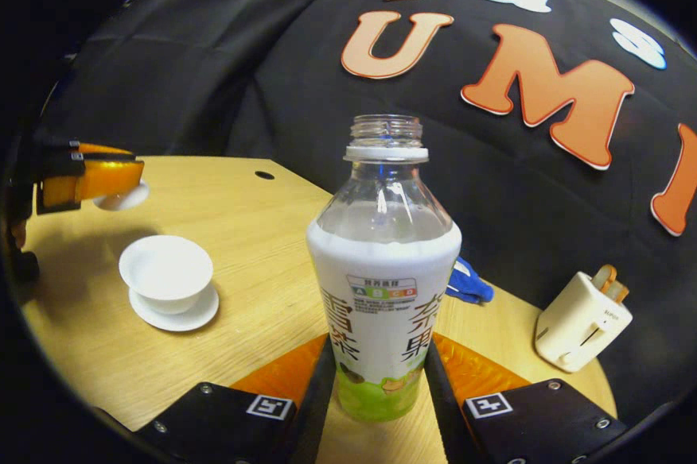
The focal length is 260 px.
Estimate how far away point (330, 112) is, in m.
0.600
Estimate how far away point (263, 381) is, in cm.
8.1
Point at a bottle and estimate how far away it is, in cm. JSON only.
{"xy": [383, 233], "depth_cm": 7.1}
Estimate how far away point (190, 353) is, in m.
0.140
